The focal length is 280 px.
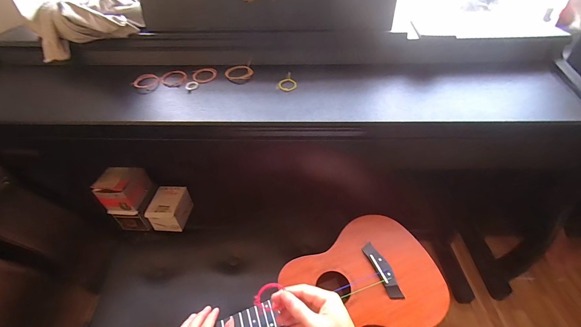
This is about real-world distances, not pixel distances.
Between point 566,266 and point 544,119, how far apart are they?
99.4 centimetres

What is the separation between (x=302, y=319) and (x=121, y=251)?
3.465ft

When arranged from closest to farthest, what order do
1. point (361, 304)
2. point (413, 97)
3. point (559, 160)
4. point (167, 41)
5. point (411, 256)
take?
point (361, 304) < point (411, 256) < point (413, 97) < point (167, 41) < point (559, 160)

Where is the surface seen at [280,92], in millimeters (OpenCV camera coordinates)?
(-23, -159, 617)

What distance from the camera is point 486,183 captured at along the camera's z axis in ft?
3.958

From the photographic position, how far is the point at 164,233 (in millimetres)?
1220

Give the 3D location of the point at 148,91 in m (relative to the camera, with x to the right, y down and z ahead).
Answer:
(-0.328, -0.166, 0.634)

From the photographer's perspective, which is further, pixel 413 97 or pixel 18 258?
pixel 18 258

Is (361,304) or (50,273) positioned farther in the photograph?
(50,273)

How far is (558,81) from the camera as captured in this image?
62.7 cm

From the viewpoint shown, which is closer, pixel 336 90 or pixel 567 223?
pixel 336 90

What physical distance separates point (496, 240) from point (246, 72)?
1.275 m

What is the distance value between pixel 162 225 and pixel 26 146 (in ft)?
1.749

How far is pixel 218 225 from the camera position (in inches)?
51.25

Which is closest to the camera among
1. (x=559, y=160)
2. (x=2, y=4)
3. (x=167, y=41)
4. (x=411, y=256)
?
(x=411, y=256)

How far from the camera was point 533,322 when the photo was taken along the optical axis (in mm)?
1008

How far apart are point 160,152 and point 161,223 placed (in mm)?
295

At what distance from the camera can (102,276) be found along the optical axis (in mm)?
1062

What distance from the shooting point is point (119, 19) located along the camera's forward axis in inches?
25.81

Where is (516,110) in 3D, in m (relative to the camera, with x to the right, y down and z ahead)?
(0.466, -0.110, 0.569)

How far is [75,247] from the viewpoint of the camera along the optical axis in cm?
101.4

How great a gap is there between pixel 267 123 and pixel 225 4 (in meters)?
0.373

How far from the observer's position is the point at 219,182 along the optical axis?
1286mm
